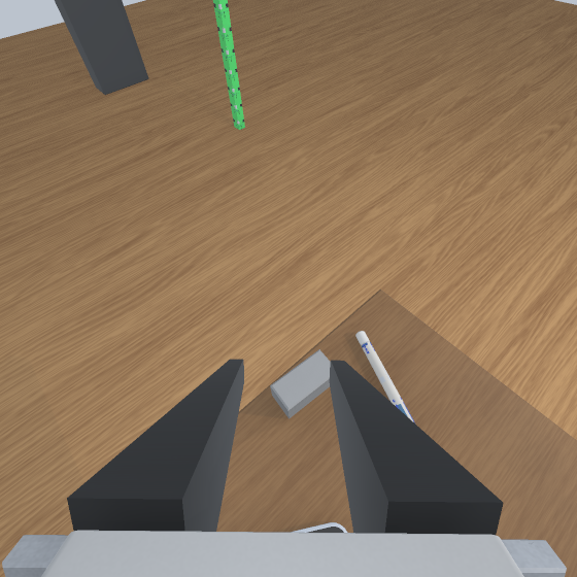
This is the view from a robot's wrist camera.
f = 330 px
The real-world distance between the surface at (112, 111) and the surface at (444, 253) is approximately 2.20 metres.
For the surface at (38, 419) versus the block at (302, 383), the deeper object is the surface at (38, 419).
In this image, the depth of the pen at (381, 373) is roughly 0.27 metres.
